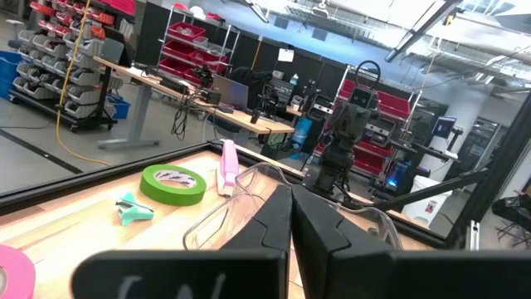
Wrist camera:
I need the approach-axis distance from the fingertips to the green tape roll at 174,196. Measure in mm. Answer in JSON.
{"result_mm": 317}
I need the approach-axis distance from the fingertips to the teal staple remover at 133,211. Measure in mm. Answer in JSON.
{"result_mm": 241}
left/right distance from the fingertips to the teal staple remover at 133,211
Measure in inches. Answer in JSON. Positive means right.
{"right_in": -8.1}
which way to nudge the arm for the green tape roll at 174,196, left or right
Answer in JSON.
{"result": "left"}
